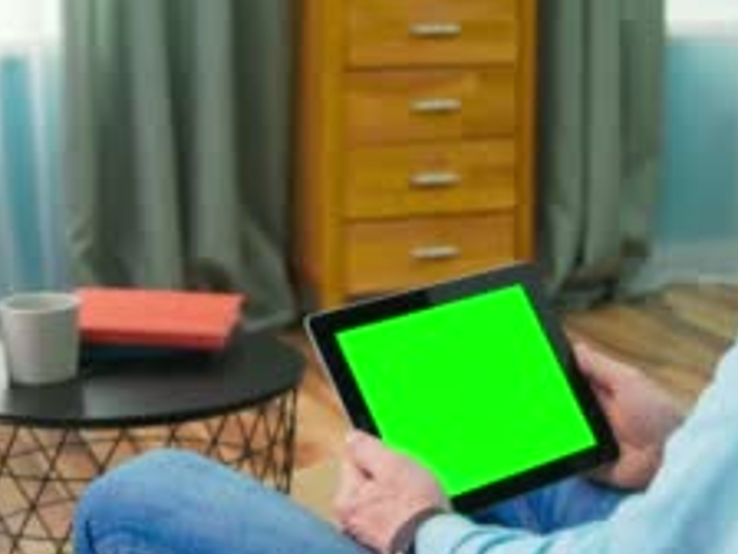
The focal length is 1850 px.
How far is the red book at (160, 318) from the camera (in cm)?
196.2
